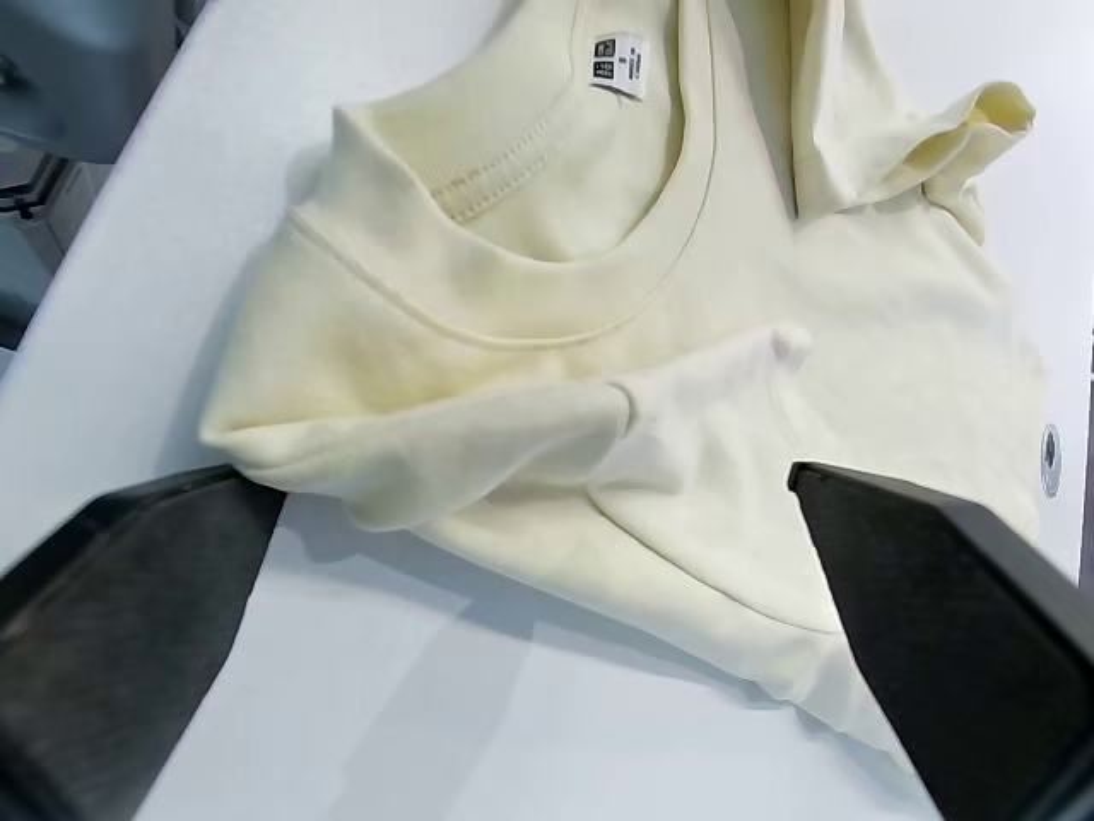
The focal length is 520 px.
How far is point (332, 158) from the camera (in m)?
0.095
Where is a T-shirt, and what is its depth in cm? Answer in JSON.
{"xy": [549, 332], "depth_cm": 11.1}
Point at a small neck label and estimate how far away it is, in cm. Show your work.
Position in the image: (621, 55)
Endpoints: (618, 33), (618, 93)
Size in pixels = 93 - 33 = 60 px
Actual size ≈ 1.6 cm
Depth = focal length · actual size / size in pixels = 520 · 1.6 / 60 = 13.9 cm
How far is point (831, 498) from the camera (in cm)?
8.8
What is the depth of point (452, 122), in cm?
10.5
